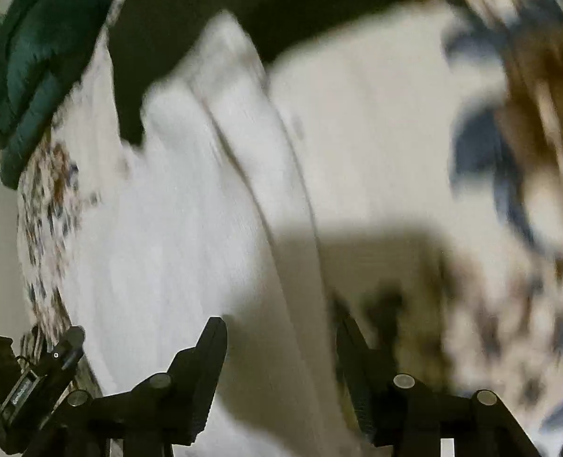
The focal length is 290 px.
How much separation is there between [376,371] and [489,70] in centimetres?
10.0

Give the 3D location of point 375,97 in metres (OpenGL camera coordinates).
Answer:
(0.030, 0.043, -0.084)

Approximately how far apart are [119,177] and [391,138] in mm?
174

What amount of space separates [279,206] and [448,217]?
60 mm

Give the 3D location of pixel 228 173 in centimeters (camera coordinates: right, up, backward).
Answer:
(-2.3, 2.3, -12.0)

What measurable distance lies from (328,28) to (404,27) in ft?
0.101

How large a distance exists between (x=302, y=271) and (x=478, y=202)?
64 mm

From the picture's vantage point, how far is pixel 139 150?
0.162 metres

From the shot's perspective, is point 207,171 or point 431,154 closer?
point 431,154

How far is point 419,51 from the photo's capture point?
7.5 centimetres

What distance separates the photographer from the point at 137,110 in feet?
0.549

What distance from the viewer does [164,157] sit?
0.146 meters

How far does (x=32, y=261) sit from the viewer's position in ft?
1.329

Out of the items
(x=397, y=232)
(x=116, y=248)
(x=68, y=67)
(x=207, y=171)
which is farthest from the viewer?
(x=68, y=67)

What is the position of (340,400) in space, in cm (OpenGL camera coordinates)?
(2.2, -6.5, -9.4)

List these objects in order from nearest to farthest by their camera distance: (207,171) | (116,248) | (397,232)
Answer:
(397,232)
(207,171)
(116,248)

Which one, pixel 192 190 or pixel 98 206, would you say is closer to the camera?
pixel 192 190

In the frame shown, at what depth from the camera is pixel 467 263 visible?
7.2 centimetres

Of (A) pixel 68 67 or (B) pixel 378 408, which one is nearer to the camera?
(B) pixel 378 408

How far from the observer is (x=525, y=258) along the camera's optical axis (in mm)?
61

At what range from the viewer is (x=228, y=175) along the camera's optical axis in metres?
0.120

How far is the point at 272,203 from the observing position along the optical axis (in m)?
0.110

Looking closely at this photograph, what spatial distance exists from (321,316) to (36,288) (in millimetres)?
566
